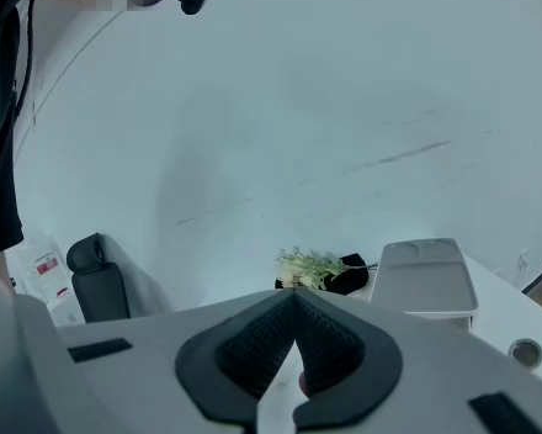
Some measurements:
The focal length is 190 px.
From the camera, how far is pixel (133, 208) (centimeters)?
70.5 cm
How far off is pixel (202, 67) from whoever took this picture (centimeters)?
50.8 cm
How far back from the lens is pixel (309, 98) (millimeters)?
486 mm
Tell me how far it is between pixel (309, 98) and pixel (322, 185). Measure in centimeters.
27.5 cm
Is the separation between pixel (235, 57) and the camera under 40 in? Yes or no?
Yes
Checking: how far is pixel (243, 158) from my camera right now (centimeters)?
57.2 cm
